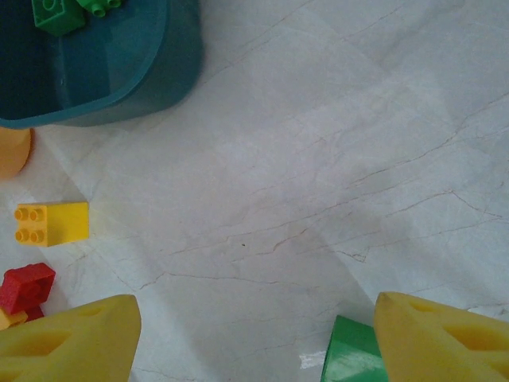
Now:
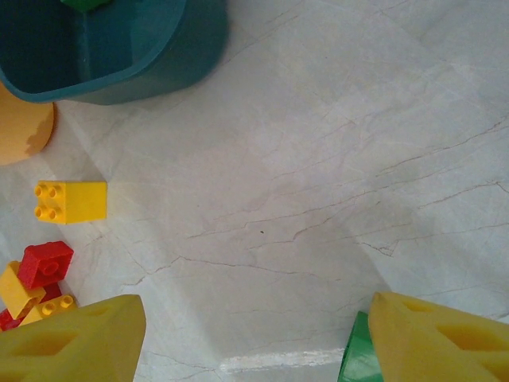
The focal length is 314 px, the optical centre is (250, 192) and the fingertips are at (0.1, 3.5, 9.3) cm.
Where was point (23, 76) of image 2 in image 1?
[0, 103]
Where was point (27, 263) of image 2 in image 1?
[7, 287]
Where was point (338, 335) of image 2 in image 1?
[318, 339]
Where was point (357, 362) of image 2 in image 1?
[337, 363]
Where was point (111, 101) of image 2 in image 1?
[92, 123]
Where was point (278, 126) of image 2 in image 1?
[255, 144]
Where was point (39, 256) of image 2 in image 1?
[20, 280]
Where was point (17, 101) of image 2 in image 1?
out of view
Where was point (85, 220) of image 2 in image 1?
[67, 241]
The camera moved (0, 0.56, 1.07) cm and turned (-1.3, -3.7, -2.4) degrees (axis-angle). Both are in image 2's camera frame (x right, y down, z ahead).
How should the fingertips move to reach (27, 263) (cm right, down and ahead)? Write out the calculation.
Same point in image 1: (7, 287)
Lens distortion: small
Without the rotation = (7, 287) rotated by (1.3, 3.7, 2.4) degrees = (36, 266)
Disparity in x = 36 − 27 = 9 px, too small to triangulate
Estimated depth ≈ 26.0 cm
Right of the camera ≈ -18.8 cm
Down from the camera ≈ 6.0 cm
From the fingertips = (right, down, depth) − fingertips = (-18.8, 6.0, 26.0) − (0.1, 3.5, 9.3) = (-18.9, 2.5, 16.7) cm
Between the fingers? no
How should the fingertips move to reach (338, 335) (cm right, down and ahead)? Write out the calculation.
Same point in image 1: (318, 339)
Lens distortion: small
Without the rotation = (318, 339) rotated by (1.3, 3.7, 2.4) degrees = (333, 336)
Disparity in x = 333 − 338 = -5 px, too small to triangulate
Estimated depth ≈ 19.2 cm
Right of the camera ≈ 5.4 cm
Down from the camera ≈ 8.9 cm
From the fingertips = (right, down, depth) − fingertips = (5.4, 8.9, 19.2) − (0.1, 3.5, 9.3) = (5.3, 5.4, 9.9) cm
Between the fingers? no
